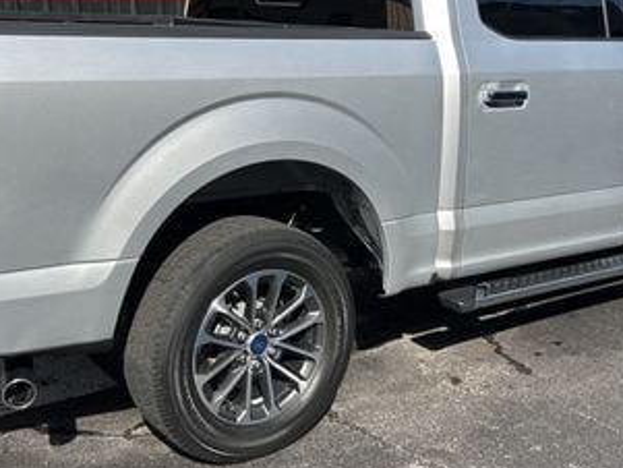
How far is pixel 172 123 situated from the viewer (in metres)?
3.05

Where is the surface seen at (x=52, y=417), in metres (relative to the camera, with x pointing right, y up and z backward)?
(-0.98, -0.69, -3.84)

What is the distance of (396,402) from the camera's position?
13.1ft

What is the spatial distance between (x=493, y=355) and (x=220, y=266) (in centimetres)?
172

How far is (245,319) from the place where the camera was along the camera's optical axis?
3.44 meters

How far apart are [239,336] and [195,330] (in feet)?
0.72

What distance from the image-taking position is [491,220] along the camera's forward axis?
13.1ft

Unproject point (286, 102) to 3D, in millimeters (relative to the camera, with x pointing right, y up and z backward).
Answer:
(-83, 438, -3290)

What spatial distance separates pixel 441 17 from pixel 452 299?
109 cm

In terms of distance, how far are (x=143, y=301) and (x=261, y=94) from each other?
77cm

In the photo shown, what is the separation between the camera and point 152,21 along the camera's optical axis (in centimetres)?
386

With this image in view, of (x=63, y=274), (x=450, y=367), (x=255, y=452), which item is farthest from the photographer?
(x=450, y=367)

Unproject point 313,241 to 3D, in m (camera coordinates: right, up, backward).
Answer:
(0.01, -0.02, -3.52)

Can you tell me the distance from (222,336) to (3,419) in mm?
1023

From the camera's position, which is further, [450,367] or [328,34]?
[450,367]

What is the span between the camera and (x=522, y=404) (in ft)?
13.1

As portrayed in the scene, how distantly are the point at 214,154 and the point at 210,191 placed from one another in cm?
21

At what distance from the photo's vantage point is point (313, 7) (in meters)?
4.22

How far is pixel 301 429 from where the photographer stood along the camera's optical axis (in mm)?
3615

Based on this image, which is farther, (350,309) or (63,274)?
(350,309)

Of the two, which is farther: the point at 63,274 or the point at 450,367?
the point at 450,367

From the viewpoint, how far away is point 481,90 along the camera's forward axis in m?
3.77

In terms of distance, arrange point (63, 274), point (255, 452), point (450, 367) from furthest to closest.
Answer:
point (450, 367) > point (255, 452) > point (63, 274)
